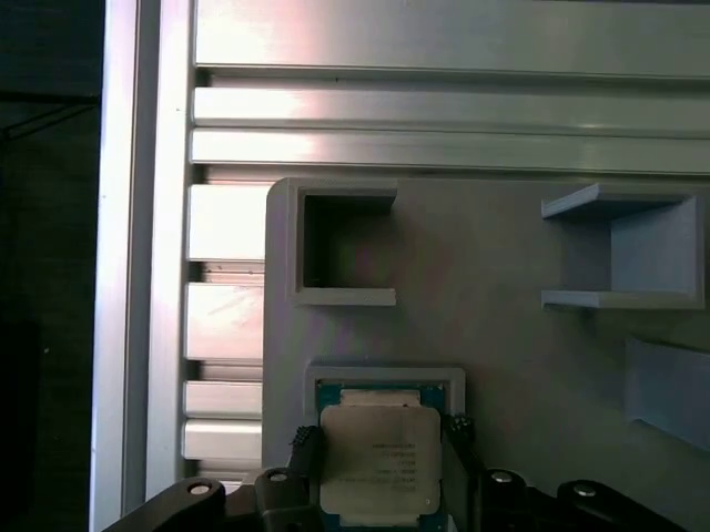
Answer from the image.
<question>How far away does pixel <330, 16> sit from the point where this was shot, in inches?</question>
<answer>~7.1 inches.</answer>
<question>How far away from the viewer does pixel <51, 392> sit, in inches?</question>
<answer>~40.0 inches.</answer>
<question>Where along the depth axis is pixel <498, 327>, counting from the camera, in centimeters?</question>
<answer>~17.1 centimeters.</answer>
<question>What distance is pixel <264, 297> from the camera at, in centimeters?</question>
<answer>~17.3 centimeters.</answer>
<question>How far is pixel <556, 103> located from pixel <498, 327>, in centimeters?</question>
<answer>~9.6 centimeters.</answer>
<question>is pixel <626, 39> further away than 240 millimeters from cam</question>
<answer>No.</answer>
